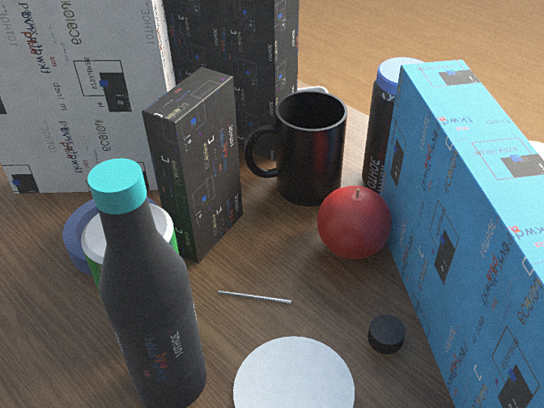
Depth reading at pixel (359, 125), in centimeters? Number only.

74.7

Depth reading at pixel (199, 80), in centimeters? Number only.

49.6

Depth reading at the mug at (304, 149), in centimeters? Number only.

57.6

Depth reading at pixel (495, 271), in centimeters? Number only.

35.7

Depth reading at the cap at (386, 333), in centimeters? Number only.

48.7

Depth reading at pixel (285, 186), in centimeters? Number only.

62.7

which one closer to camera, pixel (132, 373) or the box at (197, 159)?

pixel (132, 373)

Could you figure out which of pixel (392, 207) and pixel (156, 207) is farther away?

pixel (392, 207)

